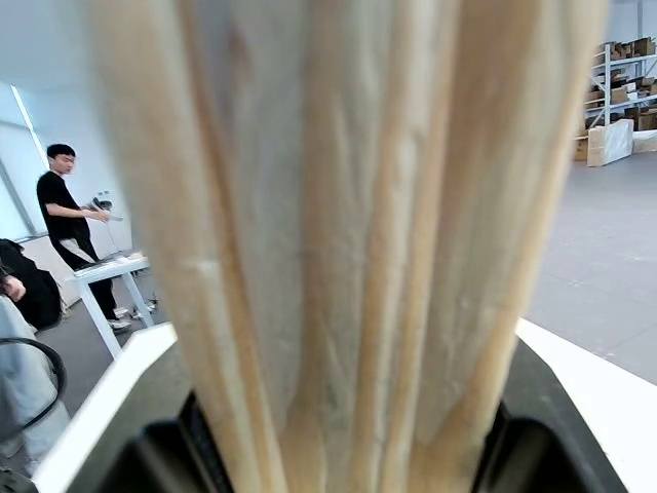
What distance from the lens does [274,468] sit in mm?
63

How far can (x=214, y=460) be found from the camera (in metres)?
0.060

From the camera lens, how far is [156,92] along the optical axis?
4.0 cm

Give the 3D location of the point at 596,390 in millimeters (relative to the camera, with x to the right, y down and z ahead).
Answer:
(274, 140, 334)

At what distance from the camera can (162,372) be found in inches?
2.52

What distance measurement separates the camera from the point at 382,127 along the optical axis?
4.2cm

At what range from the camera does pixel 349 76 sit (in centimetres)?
4.0

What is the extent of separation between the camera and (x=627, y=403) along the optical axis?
1.016 ft

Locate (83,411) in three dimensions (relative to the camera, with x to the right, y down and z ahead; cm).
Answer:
(-42.2, 24.6, 50.8)

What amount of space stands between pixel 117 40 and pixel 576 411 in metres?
0.089

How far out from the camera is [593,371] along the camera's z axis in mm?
360

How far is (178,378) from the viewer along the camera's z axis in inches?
2.44

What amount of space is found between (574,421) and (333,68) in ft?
0.222

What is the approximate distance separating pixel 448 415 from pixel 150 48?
73 mm

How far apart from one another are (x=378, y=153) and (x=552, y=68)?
0.024 m

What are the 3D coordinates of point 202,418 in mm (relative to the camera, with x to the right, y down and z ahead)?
(-26, 29, 58)
